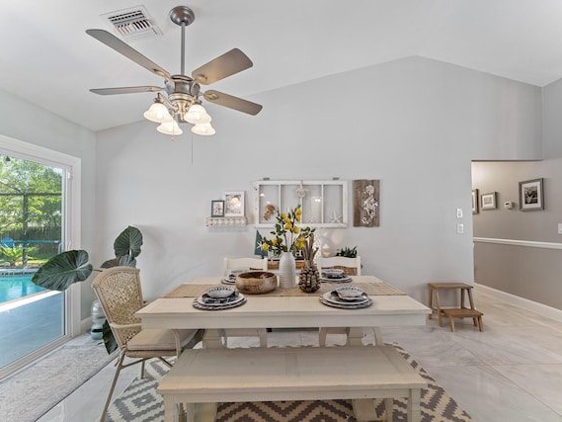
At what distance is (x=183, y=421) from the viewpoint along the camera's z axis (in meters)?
1.75

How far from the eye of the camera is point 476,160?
3.62 m

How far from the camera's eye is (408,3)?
251 cm

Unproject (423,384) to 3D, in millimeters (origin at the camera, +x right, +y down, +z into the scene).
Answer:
(705, 861, 1386)

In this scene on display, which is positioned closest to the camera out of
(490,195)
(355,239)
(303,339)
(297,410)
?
(297,410)

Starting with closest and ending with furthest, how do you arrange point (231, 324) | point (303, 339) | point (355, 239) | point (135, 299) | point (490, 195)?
point (231, 324) < point (135, 299) < point (303, 339) < point (355, 239) < point (490, 195)

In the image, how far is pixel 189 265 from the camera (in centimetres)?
360

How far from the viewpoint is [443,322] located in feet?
11.1

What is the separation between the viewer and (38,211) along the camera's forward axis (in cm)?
287

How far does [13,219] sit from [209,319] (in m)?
2.31

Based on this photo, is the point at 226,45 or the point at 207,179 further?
the point at 207,179

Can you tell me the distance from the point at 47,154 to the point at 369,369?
11.3 ft

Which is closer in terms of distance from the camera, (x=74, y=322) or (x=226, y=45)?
(x=226, y=45)

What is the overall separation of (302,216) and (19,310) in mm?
2967

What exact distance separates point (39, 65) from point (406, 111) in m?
3.78

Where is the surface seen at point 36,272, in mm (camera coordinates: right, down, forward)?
(-2224, 558, 2643)

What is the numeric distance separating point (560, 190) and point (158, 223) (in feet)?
16.3

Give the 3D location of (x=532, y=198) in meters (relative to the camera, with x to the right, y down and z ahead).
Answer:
(3.38, -0.17, 3.71)

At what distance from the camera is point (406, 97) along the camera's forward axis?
3.63 metres

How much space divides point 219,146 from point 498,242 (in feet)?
14.5

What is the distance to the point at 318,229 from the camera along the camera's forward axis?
3.59m

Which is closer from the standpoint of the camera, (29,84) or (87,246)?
(29,84)

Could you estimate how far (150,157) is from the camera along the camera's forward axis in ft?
11.9
